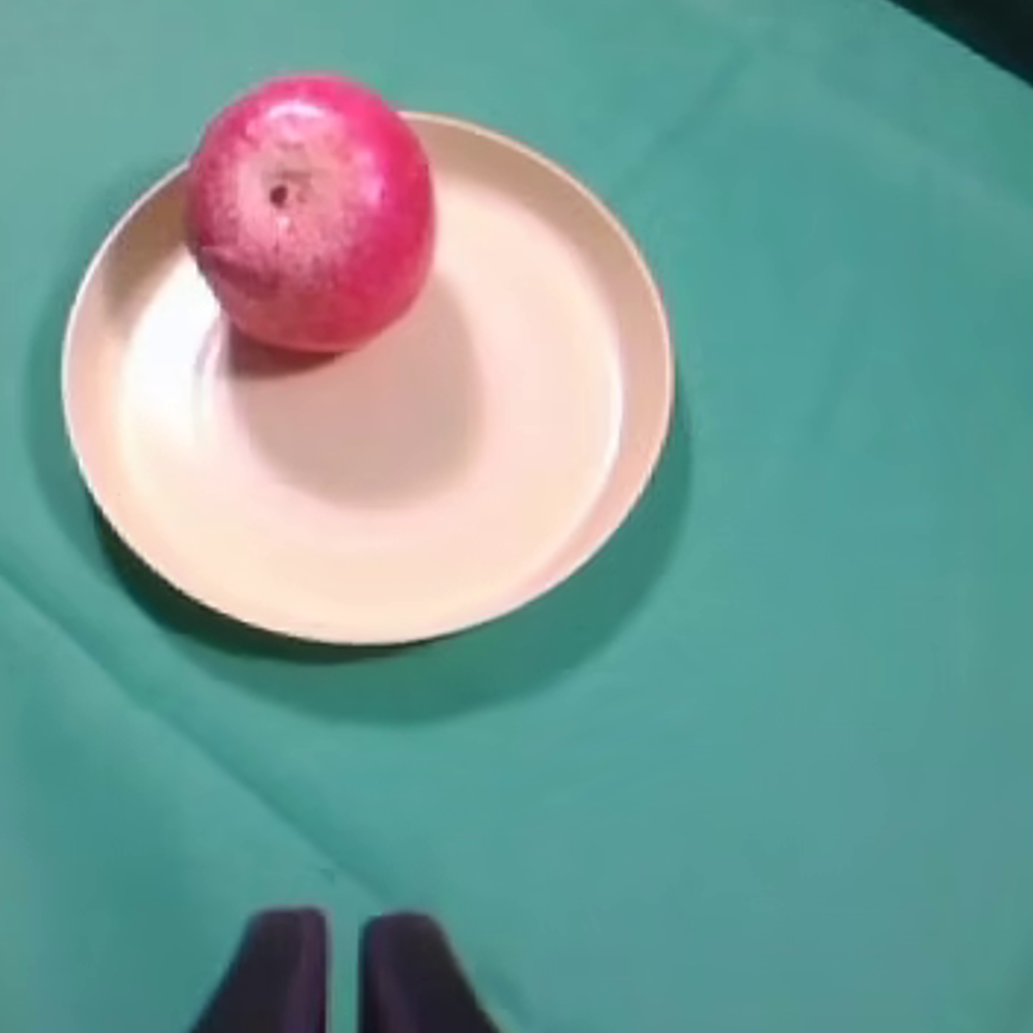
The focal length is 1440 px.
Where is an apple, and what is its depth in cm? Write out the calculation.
Pixel: (315, 209)
Opposite edges: (300, 78), (323, 353)
Apparent size = √((323 − 300)² + (353 − 78)²) = 276 px
Real size ≈ 7.6 cm
Distance from the camera = focal length × real size / apparent size = 1440 × 7.6 / 276 = 39.7 cm
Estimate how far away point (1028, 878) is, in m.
0.399
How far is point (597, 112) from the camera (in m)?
0.495
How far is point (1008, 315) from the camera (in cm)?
46.3
